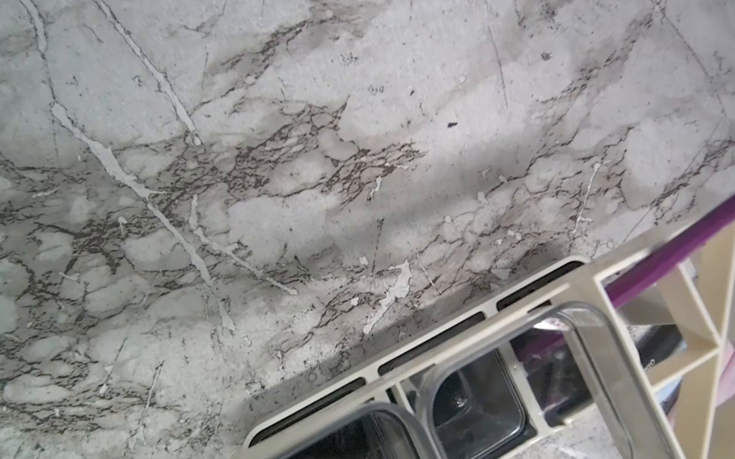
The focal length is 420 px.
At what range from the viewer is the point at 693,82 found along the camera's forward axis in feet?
1.023

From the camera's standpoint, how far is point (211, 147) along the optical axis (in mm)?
253

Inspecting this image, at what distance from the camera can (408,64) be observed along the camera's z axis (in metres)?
0.282

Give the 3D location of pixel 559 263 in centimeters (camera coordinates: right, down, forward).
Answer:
(11.6, 2.1, 25.5)

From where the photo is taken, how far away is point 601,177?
0.286 meters

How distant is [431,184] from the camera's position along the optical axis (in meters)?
0.268

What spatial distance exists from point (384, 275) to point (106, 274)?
155 millimetres

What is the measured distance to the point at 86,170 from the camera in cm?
23.9

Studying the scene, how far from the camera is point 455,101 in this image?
28.2cm

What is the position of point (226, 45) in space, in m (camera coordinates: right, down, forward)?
(-0.085, -0.102, 0.267)

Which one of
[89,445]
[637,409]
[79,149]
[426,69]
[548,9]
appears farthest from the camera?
[548,9]

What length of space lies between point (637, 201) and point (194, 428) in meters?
0.305

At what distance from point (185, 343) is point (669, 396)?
22.4cm

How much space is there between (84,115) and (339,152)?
144 mm

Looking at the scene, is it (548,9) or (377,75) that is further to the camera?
(548,9)

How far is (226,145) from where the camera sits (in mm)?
254

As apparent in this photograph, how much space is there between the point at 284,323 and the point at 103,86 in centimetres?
16.4

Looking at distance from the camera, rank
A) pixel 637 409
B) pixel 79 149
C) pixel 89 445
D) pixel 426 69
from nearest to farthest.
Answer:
pixel 637 409 → pixel 89 445 → pixel 79 149 → pixel 426 69

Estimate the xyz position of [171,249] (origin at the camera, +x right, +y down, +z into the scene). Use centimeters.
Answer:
(-11.0, 1.2, 23.7)

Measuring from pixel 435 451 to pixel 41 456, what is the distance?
209 mm

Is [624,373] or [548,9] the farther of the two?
[548,9]

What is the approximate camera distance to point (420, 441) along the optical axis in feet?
0.452

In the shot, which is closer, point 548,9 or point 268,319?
point 268,319
